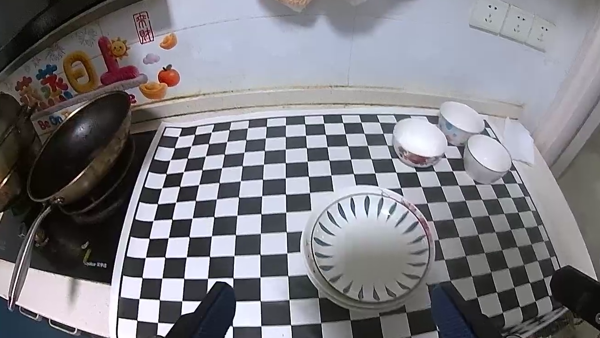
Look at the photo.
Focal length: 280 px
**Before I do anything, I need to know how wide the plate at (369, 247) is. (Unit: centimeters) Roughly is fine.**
18 cm

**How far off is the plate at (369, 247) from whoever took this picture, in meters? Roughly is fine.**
0.41 m

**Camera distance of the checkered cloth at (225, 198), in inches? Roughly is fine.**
18 in

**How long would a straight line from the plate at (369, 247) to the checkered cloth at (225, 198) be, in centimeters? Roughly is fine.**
26 cm

